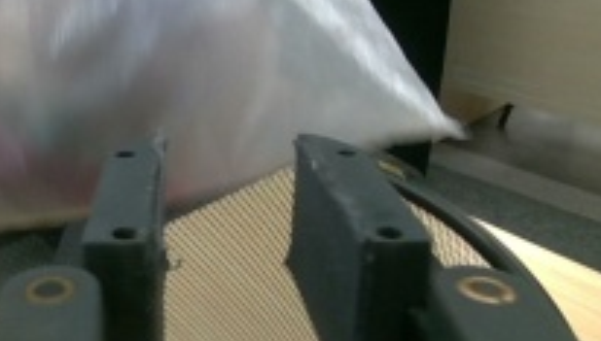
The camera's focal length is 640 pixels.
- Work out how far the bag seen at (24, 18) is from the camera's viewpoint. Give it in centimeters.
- 12.1 cm.
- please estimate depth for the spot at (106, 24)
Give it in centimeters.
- 12.6 cm.
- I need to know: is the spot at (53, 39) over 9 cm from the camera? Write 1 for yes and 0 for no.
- 1
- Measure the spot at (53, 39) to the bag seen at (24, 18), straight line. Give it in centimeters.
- 0.7 cm.
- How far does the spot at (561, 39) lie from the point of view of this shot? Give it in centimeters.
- 168.3 cm.
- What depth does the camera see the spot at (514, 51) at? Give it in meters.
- 1.787 m.
